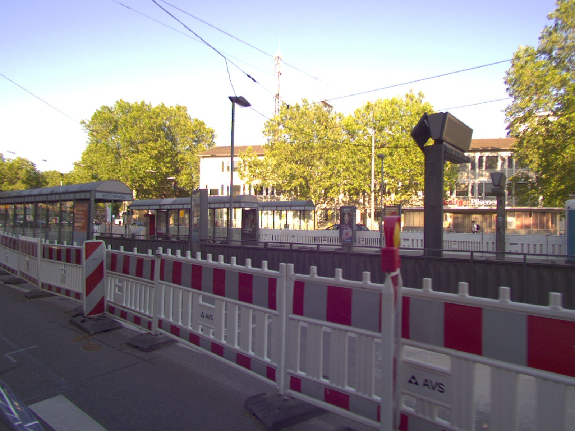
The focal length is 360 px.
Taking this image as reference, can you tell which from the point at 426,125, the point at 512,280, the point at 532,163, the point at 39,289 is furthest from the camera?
the point at 532,163

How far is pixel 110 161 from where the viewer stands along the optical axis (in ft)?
180

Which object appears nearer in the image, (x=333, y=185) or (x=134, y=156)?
(x=333, y=185)

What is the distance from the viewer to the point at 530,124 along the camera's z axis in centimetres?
2796

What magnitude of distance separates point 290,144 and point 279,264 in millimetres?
40780

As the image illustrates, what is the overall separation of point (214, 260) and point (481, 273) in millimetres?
6113

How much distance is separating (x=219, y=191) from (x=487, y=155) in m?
39.9

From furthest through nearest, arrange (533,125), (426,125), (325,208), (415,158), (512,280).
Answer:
(325,208)
(415,158)
(533,125)
(426,125)
(512,280)

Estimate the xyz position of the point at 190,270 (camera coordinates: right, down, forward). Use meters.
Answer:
(-2.74, 1.52, 10.10)

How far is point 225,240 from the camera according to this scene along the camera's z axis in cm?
894

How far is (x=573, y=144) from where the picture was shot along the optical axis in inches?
1082

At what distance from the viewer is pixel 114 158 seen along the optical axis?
2252 inches

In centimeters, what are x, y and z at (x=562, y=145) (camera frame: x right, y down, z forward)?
(2071, -511, 2707)

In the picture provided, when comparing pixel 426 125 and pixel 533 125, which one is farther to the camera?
pixel 533 125

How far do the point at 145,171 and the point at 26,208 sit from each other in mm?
44546

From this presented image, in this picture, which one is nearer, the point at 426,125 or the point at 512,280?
the point at 512,280

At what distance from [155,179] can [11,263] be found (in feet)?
174

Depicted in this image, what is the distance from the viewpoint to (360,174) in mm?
43532

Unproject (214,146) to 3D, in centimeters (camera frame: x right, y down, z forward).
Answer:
(-1465, -1335, 7127)

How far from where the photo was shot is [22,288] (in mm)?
7748

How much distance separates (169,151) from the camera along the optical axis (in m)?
63.6

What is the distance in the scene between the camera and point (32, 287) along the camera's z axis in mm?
7897

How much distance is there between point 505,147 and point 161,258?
52235 millimetres
